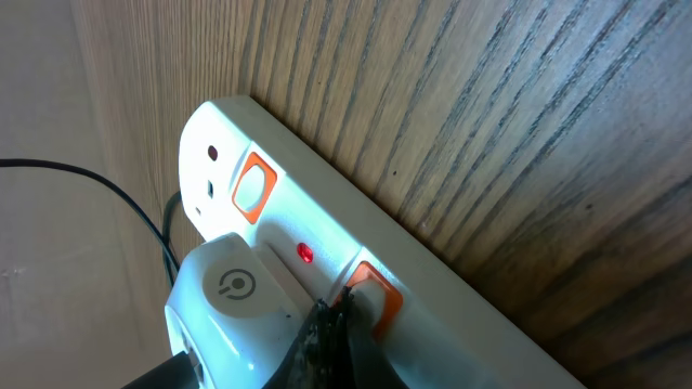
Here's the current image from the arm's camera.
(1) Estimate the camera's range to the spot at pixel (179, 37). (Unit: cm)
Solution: 17.5 cm
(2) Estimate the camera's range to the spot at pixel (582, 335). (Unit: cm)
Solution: 8.2 cm
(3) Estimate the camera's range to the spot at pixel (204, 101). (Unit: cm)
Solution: 17.7 cm
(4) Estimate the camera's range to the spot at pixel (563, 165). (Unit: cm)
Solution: 7.3 cm
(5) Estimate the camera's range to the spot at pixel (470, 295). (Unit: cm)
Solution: 9.2 cm
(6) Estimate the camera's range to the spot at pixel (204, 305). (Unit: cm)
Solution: 8.8 cm
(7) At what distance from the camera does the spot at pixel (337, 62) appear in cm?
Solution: 10.7 cm
